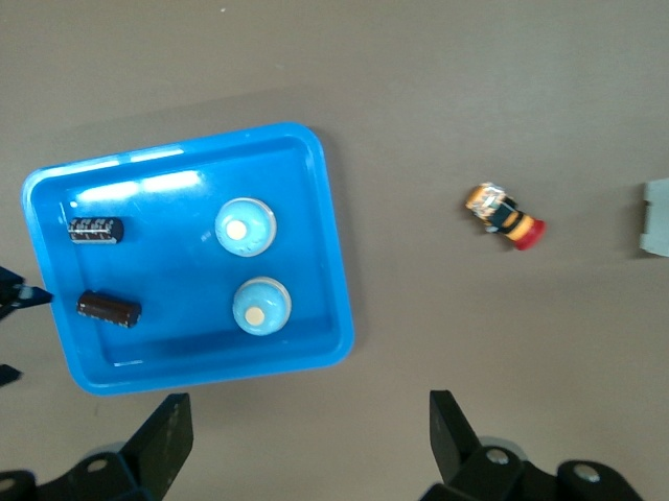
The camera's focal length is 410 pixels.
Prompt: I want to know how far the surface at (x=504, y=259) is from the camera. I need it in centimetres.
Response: 44 cm

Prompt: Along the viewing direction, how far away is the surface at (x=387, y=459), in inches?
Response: 19 in

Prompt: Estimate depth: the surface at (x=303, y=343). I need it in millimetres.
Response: 464 mm

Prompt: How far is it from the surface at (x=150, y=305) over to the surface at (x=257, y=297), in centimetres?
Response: 14 cm

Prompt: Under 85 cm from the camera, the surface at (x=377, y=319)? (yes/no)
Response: yes

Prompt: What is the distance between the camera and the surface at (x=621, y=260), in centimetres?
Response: 44 cm

